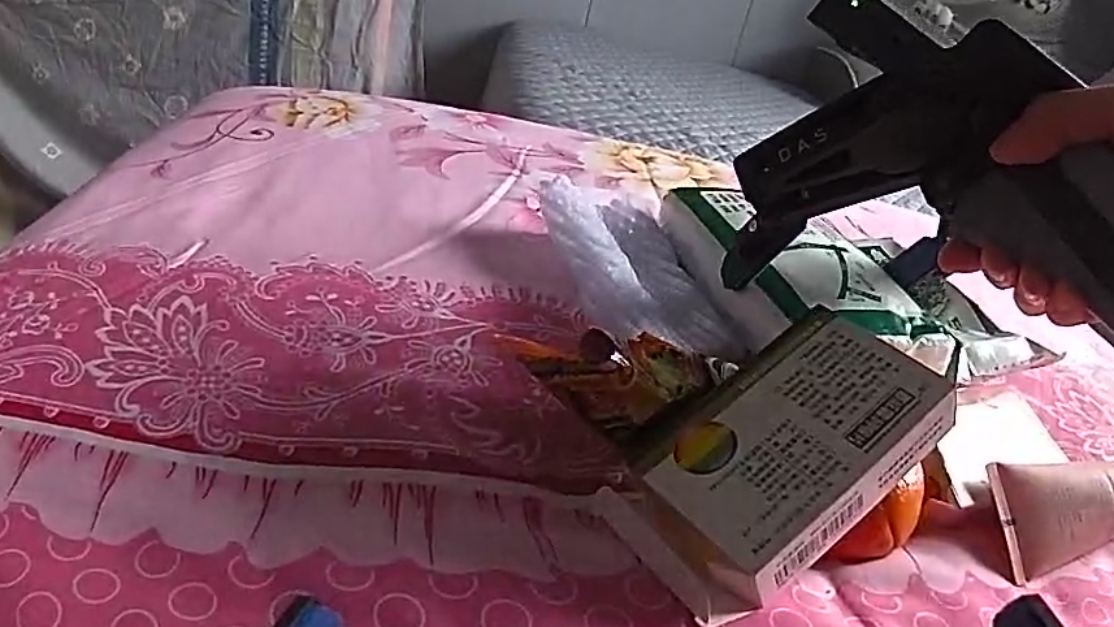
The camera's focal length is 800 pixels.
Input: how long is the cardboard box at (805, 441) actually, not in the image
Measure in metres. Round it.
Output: It's about 0.11 m long.
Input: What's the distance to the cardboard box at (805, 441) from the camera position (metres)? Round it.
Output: It's roughly 0.25 m from the lens.
